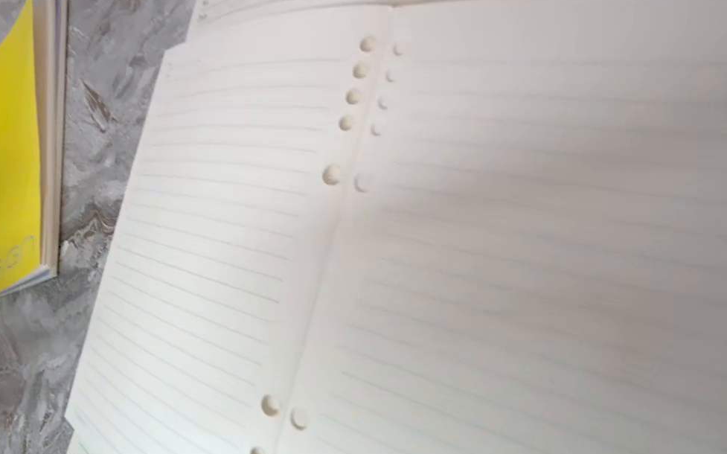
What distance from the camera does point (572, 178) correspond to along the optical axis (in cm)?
18.2

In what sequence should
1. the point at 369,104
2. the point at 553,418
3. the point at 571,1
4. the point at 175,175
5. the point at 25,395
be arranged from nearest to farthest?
the point at 553,418
the point at 571,1
the point at 369,104
the point at 175,175
the point at 25,395

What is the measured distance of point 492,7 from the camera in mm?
209

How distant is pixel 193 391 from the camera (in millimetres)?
217

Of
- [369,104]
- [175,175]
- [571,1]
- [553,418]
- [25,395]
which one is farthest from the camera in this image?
[25,395]

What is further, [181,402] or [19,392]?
[19,392]

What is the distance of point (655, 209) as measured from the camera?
17.2 cm

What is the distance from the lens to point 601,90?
0.186 meters

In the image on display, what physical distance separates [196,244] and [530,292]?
147mm

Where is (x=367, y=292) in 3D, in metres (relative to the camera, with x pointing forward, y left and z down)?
(0.200, 0.001, 0.024)

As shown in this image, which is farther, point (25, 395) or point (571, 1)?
point (25, 395)

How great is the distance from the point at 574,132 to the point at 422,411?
0.096m

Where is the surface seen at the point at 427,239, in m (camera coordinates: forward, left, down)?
(0.195, -0.020, 0.005)

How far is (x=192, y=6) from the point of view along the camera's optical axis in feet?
0.980

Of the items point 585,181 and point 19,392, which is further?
point 19,392

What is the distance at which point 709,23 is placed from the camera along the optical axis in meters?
0.181

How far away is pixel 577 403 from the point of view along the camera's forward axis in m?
0.167

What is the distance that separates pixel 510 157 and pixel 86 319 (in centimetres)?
24.6

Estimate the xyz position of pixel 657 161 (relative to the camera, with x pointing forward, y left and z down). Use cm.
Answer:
(17.5, -7.9, -1.6)

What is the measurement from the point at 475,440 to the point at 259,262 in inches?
4.30

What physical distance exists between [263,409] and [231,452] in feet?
0.079

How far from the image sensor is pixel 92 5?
350 mm

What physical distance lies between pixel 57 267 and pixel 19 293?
0.165 feet
